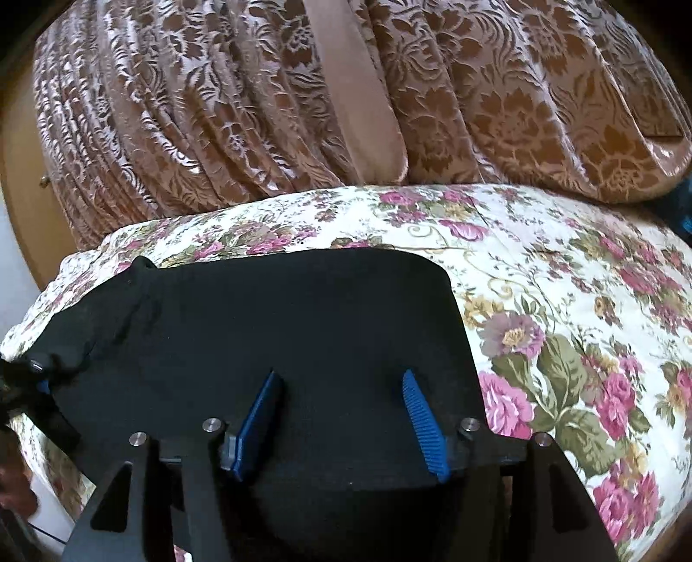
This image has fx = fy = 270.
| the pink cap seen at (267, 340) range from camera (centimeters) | Not in view. |
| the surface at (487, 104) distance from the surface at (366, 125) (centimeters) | 25.3 |
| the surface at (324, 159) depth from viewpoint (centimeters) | 49.6 |
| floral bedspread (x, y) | (562, 277) |
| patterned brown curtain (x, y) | (216, 108) |
